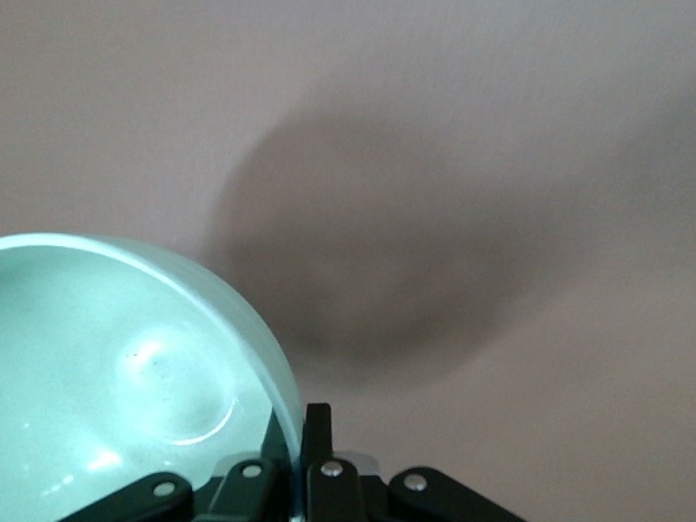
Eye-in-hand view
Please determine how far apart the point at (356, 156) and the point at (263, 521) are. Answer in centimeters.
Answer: About 15.7 centimeters
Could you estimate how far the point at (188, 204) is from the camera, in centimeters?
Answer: About 24.4 centimeters
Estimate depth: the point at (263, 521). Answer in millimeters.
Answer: About 100 millimeters
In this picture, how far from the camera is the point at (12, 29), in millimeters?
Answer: About 235 millimeters
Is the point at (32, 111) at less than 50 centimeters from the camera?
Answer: Yes
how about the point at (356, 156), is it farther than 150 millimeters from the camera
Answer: Yes
